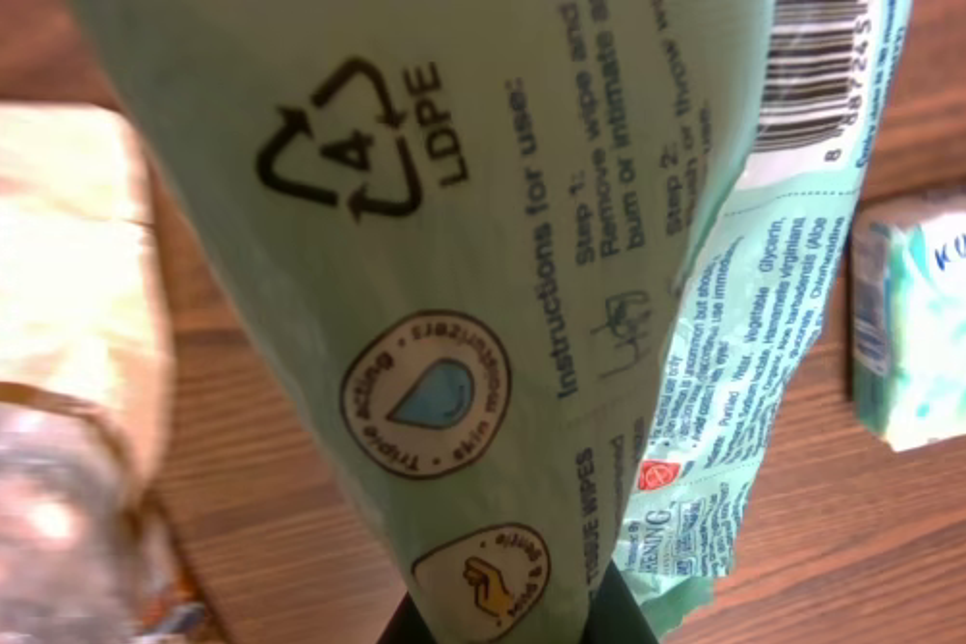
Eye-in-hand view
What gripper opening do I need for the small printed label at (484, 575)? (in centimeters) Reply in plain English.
The real width of the small printed label at (484, 575) is roughly 1.2 cm.
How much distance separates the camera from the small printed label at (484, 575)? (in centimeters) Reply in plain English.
The small printed label at (484, 575) appears at a camera distance of 6.3 cm.
